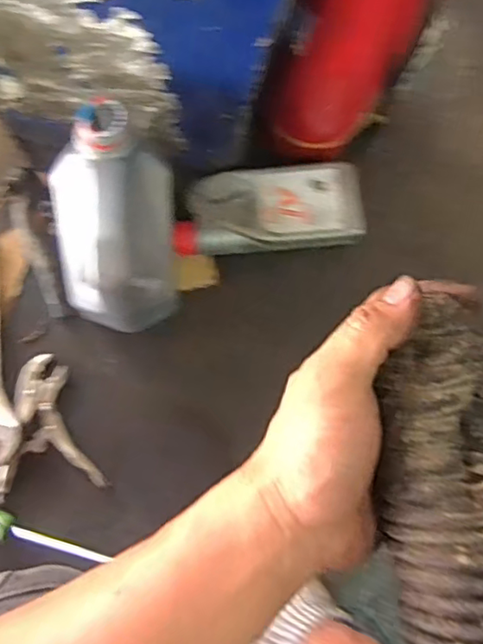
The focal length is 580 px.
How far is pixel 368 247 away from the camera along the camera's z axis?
2.676 feet

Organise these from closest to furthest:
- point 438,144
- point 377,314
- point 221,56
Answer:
point 377,314 < point 221,56 < point 438,144

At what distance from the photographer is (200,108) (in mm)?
575

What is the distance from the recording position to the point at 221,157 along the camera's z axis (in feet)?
2.25

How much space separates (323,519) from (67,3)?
41.6 cm

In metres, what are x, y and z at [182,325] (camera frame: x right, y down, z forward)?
(-0.078, 0.001, 0.755)

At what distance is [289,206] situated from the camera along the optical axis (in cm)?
73.7

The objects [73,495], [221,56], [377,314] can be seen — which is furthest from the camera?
[73,495]

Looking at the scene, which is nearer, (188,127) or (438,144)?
(188,127)

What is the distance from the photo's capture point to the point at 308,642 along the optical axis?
0.49m

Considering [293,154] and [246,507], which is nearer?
[246,507]

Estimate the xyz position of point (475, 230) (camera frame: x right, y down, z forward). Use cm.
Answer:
(31.0, -12.7, 81.5)

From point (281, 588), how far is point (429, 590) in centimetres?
6.5

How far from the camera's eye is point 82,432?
72.3 cm

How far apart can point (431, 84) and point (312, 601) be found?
2.235ft

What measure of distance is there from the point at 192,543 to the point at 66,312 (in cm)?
49.2

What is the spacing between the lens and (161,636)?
0.912 ft

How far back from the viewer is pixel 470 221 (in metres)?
0.81

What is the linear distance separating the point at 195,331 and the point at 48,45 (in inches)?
15.38

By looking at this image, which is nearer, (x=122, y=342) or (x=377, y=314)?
(x=377, y=314)

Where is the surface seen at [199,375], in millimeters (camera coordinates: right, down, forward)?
(-58, 65, 768)

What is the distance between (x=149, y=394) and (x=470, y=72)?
63.5cm

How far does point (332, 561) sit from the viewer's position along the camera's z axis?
11.87 inches
